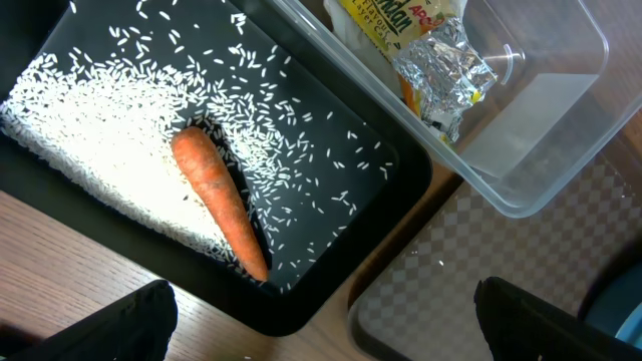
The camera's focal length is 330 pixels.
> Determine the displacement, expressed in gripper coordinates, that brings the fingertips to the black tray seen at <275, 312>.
4.1 cm to the left, 15.0 cm down and 12.9 cm forward
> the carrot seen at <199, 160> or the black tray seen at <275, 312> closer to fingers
The carrot
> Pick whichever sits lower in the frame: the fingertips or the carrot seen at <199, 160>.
The fingertips
